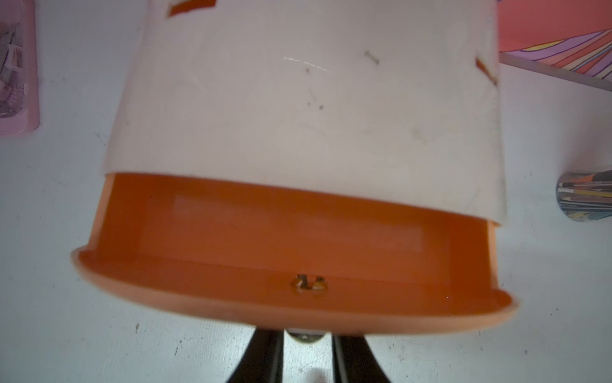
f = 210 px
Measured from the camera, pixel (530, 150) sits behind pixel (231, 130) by 12.2 inches.
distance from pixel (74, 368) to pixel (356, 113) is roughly 16.5 inches
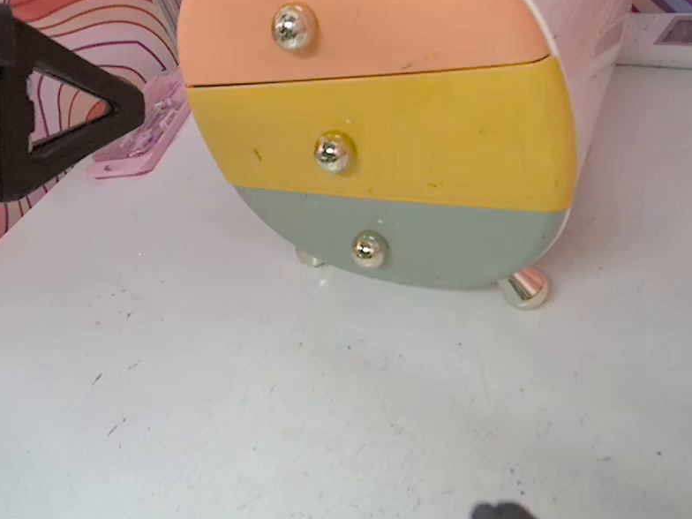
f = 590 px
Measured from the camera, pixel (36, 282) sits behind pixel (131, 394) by 5.7 inches.
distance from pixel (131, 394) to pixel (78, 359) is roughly 3.2 inches
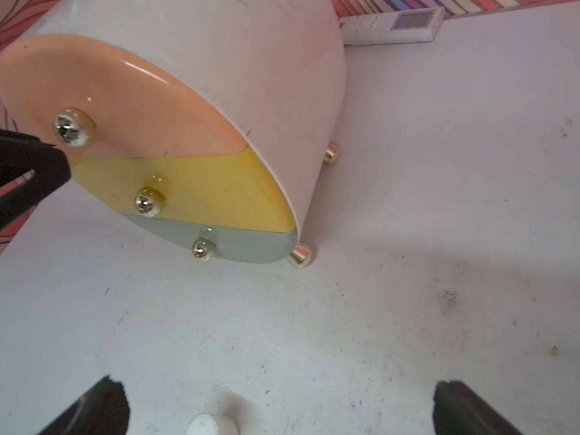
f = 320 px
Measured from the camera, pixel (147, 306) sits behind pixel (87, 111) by 7.2 inches.
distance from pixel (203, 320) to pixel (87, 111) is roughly 8.8 inches
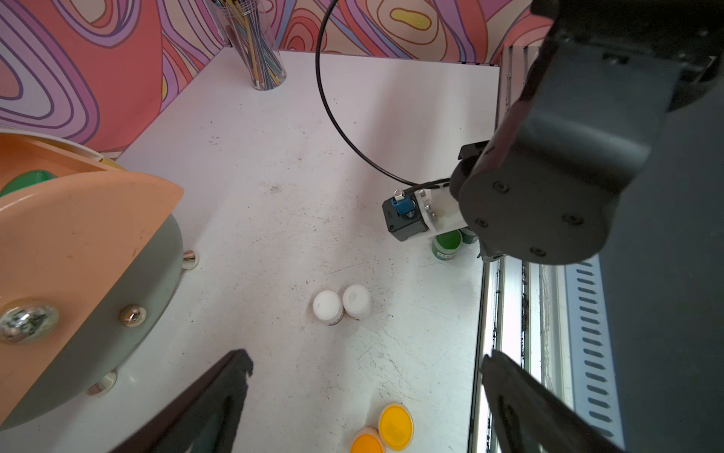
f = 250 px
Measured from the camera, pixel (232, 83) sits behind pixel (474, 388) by 13.1 inches.
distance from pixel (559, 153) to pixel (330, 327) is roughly 11.4 inches
